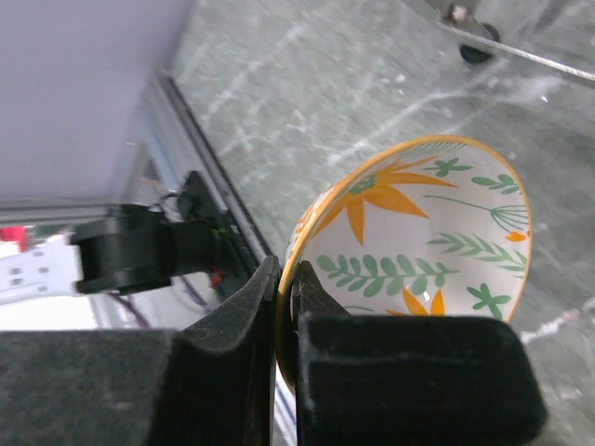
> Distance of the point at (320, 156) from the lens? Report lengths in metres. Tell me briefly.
The depth is 0.336m.
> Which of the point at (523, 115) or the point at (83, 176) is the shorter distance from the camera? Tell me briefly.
The point at (523, 115) sits closer.
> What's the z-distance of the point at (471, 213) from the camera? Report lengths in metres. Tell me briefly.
0.168m.
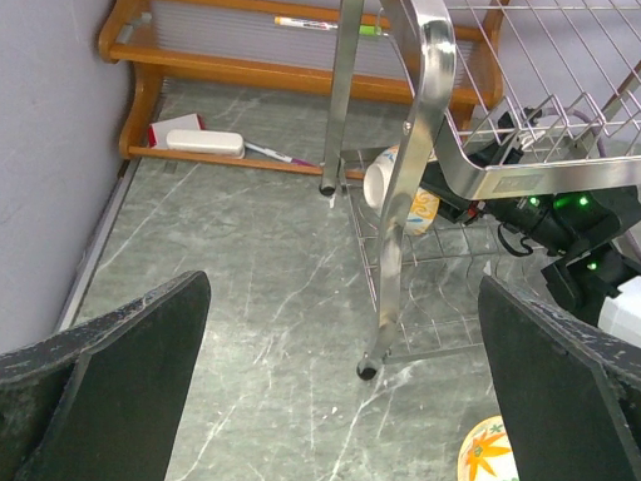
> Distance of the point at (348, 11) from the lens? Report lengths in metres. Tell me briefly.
The depth is 0.441m.
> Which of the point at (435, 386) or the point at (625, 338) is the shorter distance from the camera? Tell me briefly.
The point at (625, 338) sits closer.
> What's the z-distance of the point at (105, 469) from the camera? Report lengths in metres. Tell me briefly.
0.086m.
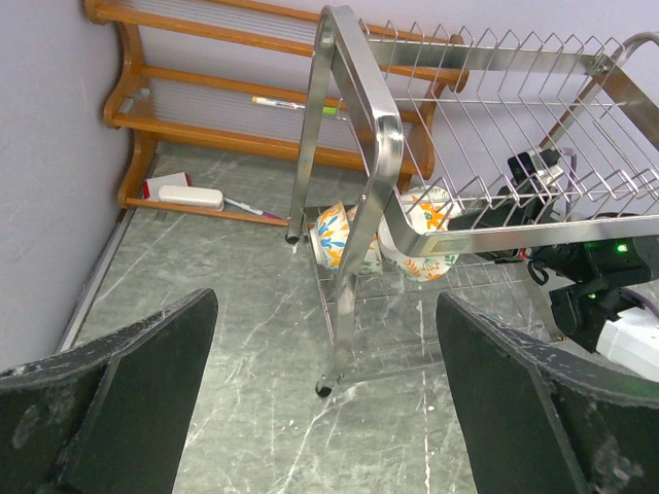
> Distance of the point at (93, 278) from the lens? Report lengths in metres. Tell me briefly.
The depth is 0.617m.
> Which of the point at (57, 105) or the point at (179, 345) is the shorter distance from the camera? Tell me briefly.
The point at (179, 345) sits closer.
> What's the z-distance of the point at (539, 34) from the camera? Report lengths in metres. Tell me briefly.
0.581m.
